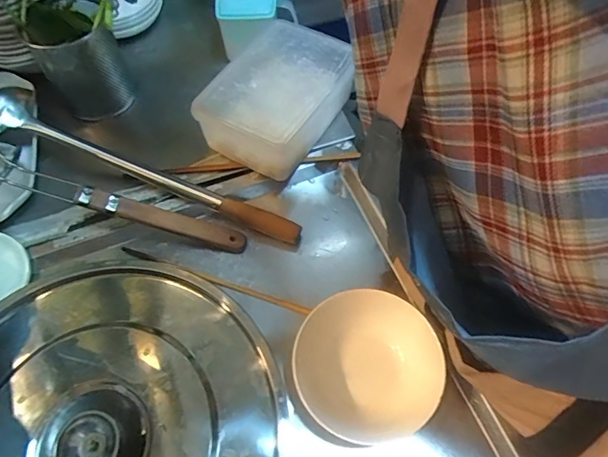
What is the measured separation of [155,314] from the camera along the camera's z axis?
1.699 ft

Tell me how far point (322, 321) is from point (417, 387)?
0.393ft

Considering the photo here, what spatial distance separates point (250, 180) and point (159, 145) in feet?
0.786

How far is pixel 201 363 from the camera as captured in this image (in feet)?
1.623

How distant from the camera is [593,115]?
162 millimetres

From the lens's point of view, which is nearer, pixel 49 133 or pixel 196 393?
pixel 196 393

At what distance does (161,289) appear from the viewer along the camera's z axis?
20.92 inches

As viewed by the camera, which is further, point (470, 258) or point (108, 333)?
point (108, 333)

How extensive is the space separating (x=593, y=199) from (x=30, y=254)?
0.587 metres

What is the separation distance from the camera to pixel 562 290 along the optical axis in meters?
0.211

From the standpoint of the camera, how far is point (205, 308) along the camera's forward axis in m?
0.525

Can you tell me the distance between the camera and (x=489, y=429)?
1.540ft

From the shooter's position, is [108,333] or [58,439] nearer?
[58,439]

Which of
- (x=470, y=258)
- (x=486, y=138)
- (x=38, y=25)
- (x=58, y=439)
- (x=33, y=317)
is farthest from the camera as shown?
(x=38, y=25)

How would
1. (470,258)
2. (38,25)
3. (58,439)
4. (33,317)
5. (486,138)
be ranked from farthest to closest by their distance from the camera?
(38,25) → (33,317) → (58,439) → (470,258) → (486,138)

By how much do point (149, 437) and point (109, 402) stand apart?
59 millimetres

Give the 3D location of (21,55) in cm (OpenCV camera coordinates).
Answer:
(-40.6, -24.7, 62.9)

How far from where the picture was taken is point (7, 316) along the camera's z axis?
0.508 metres

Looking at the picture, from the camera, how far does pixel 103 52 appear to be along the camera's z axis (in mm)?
593

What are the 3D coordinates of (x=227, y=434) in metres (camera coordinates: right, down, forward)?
(-0.081, 0.216, 0.461)

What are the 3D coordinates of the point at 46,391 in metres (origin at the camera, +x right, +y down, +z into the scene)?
(-0.276, 0.175, 0.470)

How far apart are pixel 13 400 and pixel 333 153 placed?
19.15 inches

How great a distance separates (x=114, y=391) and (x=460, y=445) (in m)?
0.381
